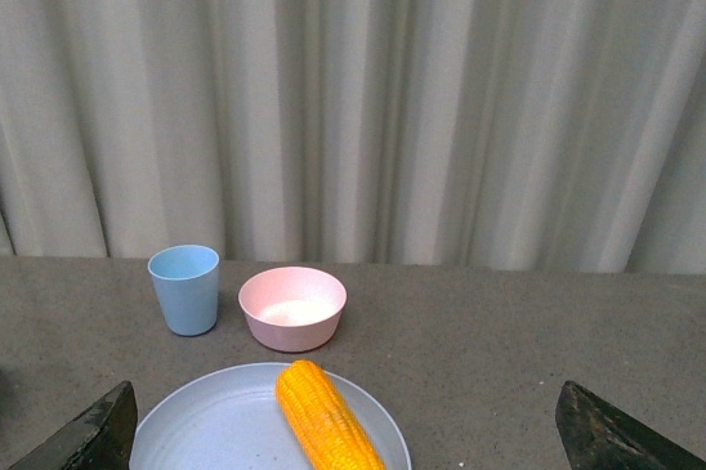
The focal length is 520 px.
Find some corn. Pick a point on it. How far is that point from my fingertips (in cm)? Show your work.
Where the fingertips would meet: at (334, 394), depth ≈ 10.0 cm
Corn: at (340, 452), depth ≈ 37.9 cm
Ahead = object depth − fingertip depth = 37.9 − 10.0 = 27.9 cm
Right of the fingertips ≈ 2.6 cm
Down from the fingertips ≈ 10.6 cm
Total distance = √(ahead² + right² + down²) = √(27.9² + 2.6² + 10.6²) = 30.0 cm
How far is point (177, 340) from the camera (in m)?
0.579
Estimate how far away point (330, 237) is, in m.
0.742
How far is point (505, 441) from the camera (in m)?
0.445
